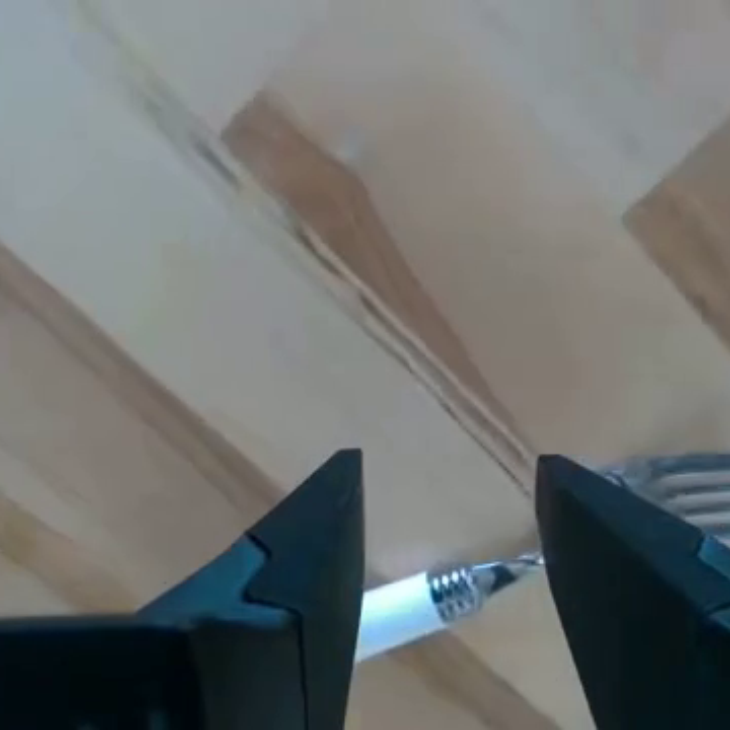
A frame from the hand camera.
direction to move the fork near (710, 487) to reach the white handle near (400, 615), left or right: left
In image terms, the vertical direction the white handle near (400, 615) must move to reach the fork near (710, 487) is up.
